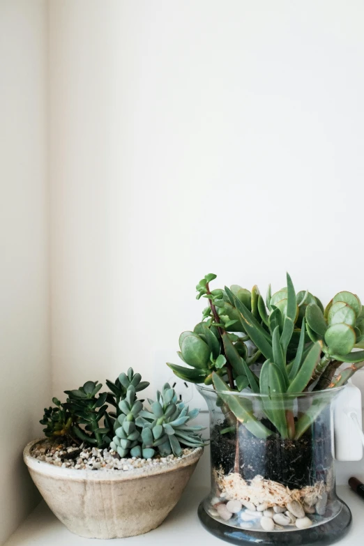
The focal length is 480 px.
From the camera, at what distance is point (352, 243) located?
82cm

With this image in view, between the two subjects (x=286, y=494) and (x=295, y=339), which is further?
(x=295, y=339)

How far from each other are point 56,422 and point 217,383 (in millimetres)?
263

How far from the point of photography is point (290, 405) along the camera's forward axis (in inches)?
23.2

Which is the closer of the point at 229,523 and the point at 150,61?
the point at 229,523

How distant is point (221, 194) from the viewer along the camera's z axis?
0.84 metres

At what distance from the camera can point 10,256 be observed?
2.25ft

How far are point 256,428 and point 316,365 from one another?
0.11 meters

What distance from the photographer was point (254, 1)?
0.85 meters

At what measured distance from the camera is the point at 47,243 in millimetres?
834

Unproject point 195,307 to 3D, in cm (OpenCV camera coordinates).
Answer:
(2, 6, 83)

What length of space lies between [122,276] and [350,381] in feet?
1.37

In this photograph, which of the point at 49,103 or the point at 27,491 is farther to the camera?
the point at 49,103

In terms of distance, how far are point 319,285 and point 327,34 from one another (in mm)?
440

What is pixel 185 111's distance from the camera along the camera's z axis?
0.85 meters

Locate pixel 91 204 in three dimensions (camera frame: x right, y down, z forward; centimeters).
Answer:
(-16, -12, 85)

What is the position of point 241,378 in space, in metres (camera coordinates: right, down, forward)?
(0.08, 0.14, 0.63)

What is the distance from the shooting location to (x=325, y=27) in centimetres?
84

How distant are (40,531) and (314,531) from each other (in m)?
0.37

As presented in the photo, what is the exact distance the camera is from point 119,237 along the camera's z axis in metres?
0.84

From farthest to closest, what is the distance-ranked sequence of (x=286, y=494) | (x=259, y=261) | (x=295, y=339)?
(x=259, y=261), (x=295, y=339), (x=286, y=494)

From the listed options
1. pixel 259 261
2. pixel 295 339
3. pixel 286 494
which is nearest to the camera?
pixel 286 494

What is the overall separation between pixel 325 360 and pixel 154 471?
0.26m
